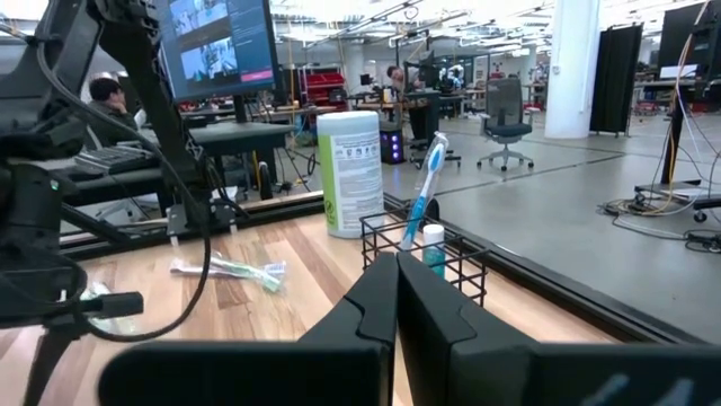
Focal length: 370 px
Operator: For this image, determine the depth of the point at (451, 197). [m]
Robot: Its depth is about 3.509 meters.
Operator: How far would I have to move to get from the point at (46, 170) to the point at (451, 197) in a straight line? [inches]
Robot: I'd say 133.3 inches.
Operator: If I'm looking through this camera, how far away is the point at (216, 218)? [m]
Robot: About 0.714 meters.
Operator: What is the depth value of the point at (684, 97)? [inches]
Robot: About 102.7 inches from the camera.
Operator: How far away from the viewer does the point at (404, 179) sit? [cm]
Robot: It's about 415.3 centimeters away.
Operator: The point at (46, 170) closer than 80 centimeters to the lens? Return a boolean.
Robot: True
